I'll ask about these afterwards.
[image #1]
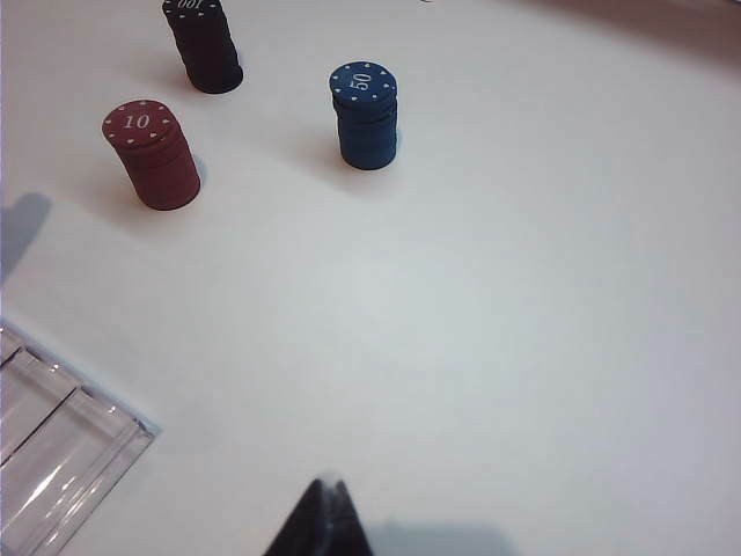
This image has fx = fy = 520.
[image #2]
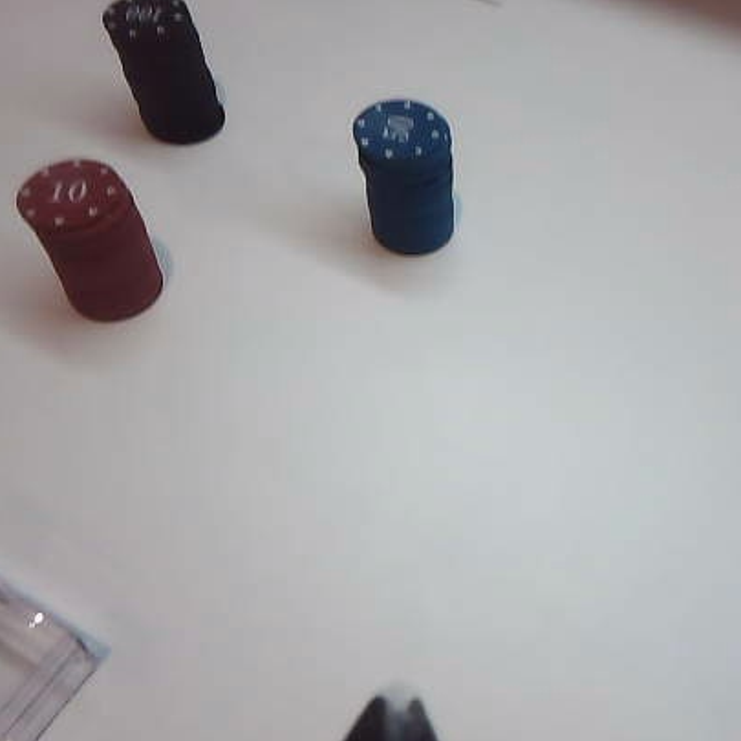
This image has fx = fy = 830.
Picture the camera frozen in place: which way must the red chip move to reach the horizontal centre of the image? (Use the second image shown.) right
